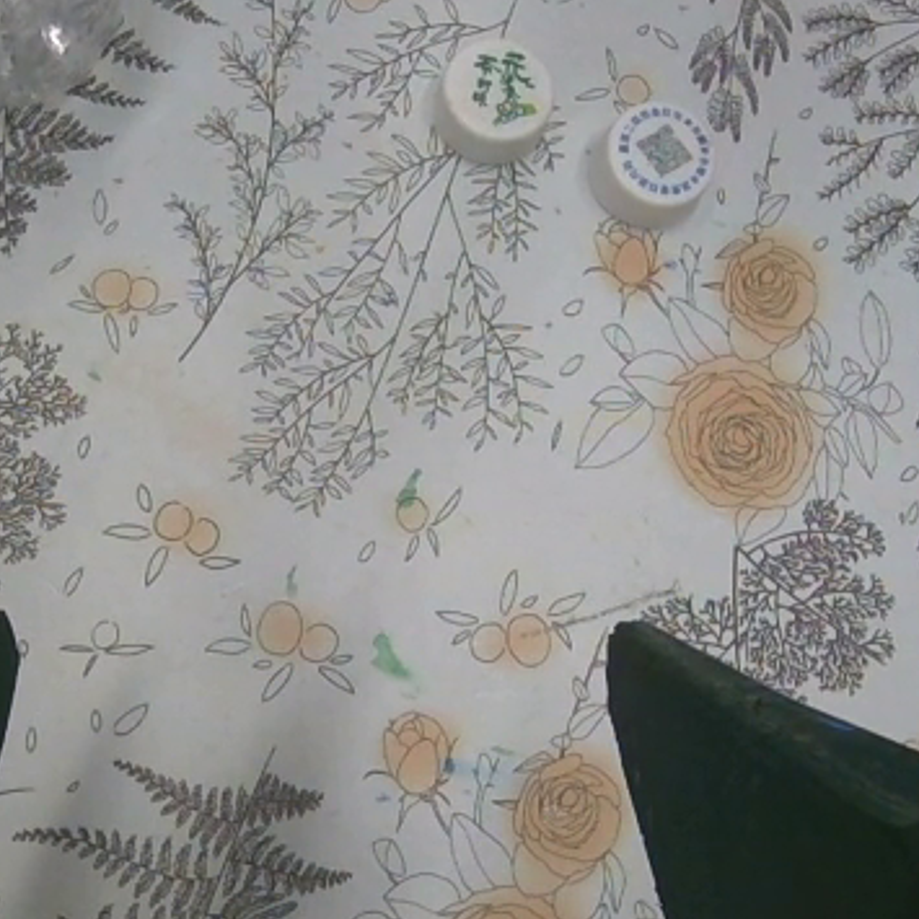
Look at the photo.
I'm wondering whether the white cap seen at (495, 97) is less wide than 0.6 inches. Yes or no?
No
